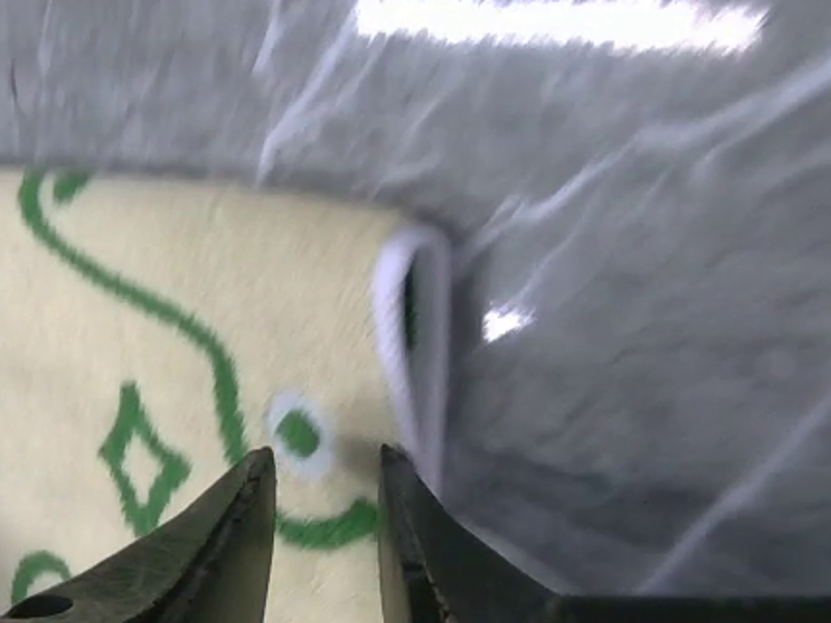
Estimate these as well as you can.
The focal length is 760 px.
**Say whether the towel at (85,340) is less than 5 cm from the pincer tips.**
no

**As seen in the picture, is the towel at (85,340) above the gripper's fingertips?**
yes

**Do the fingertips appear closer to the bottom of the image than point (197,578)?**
no

